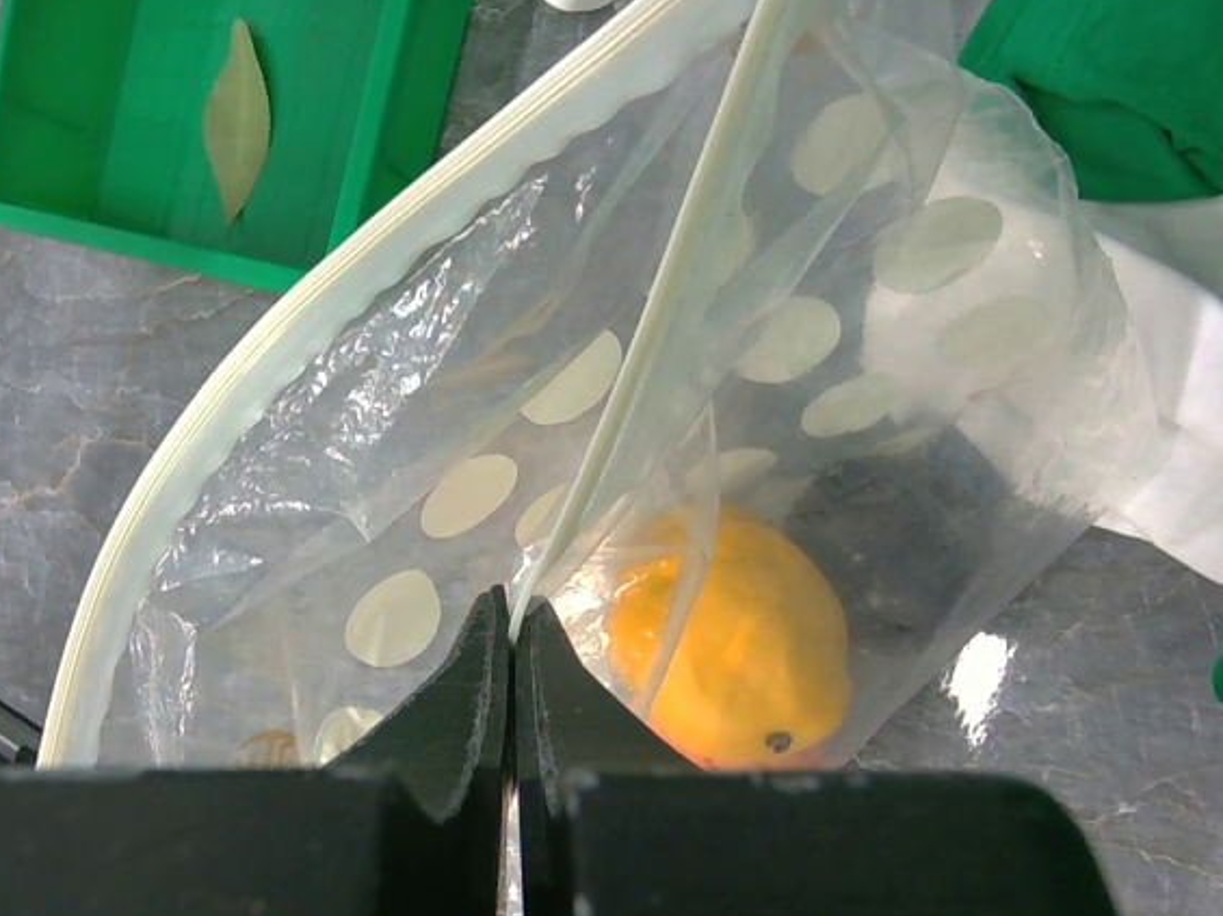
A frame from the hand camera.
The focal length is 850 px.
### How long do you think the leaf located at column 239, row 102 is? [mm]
Estimated 99mm.

